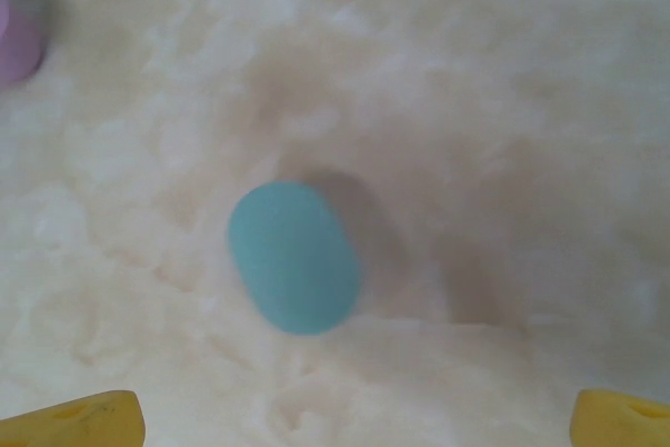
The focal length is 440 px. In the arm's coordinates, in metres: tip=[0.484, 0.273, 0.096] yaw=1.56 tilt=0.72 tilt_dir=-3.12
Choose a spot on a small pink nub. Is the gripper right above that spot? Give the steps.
Small pink nub: pixel (20, 39)
Where the gripper would land: (362, 392)
Offset right in the picture ≈ -0.150 m
Offset up in the picture ≈ 0.147 m
Picture right, in the arm's axes = (cos(yaw), sin(yaw)) = (cos(1.56), sin(1.56)) = (0.011, 1.000)
Picture up, in the arm's axes = (-sin(yaw), cos(yaw)) = (-1.000, 0.011)
Move = offset right × picture right + offset up × picture up = -0.150 × (0.011, 1.000) + 0.147 × (-1.000, 0.011) = (-0.149, -0.148) m
New position = tip + move = (0.484, 0.273) + (-0.149, -0.148) = (0.335, 0.125) m
Distance to move = √((-0.149)² + (-0.148)²) = 0.210 m
Lined up (within 0.02 m)? 0.210 ≥ 0.02, so no
